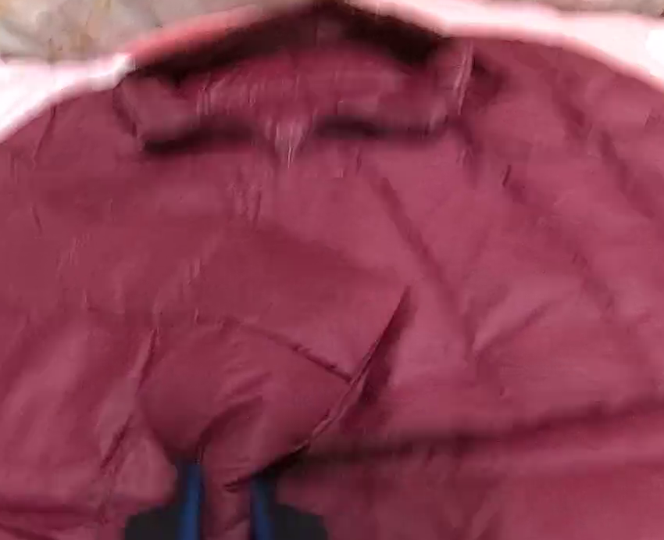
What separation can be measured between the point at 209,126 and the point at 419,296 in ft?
0.582

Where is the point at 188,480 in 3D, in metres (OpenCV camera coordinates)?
(-0.032, 0.048, 0.100)

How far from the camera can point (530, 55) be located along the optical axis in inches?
10.77

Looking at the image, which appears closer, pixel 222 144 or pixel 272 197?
pixel 272 197

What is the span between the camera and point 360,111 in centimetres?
26.0

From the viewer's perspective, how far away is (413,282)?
0.169 meters

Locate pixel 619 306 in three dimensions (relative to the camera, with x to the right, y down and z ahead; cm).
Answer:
(10.3, 0.8, 14.9)

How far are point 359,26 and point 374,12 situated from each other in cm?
2.0

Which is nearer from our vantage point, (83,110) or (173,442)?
(173,442)

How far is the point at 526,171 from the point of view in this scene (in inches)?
8.12

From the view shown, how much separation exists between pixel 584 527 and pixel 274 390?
9.2 centimetres

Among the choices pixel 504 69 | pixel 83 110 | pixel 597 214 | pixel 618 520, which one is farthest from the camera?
pixel 83 110

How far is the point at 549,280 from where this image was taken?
6.36 inches

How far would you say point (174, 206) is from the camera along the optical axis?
22.6 centimetres

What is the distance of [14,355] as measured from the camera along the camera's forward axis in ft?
0.468

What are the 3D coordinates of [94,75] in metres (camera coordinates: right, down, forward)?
(-0.229, -0.210, 0.424)

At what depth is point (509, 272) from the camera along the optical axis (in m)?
0.167

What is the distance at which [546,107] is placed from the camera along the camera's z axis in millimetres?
238

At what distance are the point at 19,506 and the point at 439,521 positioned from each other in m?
0.124

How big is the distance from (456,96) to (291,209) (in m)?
0.115

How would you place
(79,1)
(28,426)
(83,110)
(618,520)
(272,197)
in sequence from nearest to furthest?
1. (618,520)
2. (28,426)
3. (272,197)
4. (83,110)
5. (79,1)

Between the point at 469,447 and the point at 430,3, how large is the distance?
39.8 centimetres

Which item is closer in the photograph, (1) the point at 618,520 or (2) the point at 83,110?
(1) the point at 618,520
